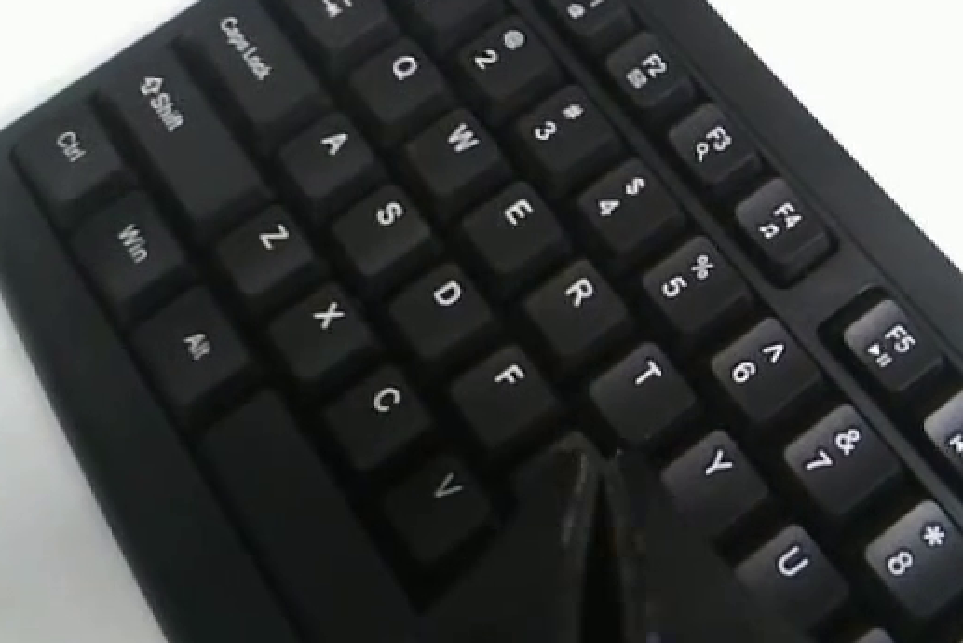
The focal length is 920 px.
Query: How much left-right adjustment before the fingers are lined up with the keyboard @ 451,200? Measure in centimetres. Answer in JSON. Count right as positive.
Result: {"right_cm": -2.5}
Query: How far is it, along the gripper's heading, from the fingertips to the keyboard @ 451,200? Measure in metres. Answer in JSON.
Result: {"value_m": 0.063}
